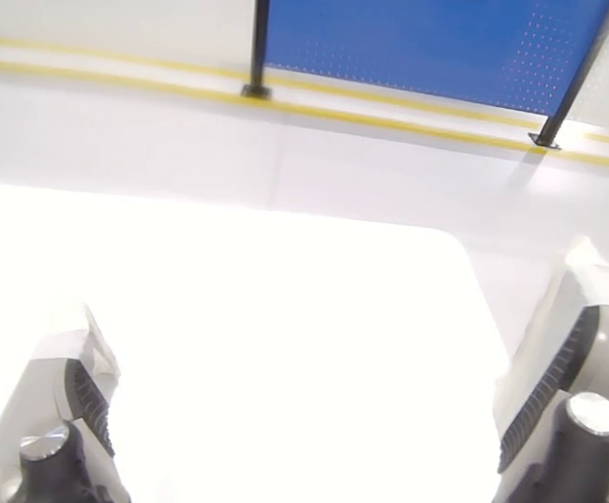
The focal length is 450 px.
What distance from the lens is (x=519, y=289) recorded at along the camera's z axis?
4.688ft

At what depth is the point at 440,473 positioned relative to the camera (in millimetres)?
282

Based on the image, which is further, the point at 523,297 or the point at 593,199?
the point at 593,199

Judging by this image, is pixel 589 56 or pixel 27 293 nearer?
pixel 27 293

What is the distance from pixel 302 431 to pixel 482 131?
2.229 m

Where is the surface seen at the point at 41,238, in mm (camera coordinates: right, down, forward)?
(-234, -10, 410)

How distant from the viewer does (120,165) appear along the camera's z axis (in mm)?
1652

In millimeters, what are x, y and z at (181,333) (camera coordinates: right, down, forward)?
(-94, 64, 348)

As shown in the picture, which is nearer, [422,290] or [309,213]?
[422,290]

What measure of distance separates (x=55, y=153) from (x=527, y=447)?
1.874 m

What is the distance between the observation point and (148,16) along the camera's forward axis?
201.2cm

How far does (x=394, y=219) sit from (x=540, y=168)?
0.908 metres

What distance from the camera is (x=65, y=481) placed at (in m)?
0.076

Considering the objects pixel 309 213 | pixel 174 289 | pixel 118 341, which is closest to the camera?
pixel 118 341

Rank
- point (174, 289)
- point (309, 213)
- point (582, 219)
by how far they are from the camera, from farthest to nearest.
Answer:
point (582, 219) → point (309, 213) → point (174, 289)

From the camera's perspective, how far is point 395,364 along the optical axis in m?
0.346

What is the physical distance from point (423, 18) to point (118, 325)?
2.010 m

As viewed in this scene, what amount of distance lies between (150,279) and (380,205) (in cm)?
135.1

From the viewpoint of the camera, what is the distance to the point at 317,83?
2160 millimetres

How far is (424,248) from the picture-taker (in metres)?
0.461

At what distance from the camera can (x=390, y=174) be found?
183.0cm

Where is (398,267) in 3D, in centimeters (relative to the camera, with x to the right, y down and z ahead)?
(9.0, 1.7, 43.3)

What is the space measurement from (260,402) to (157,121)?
1792 mm
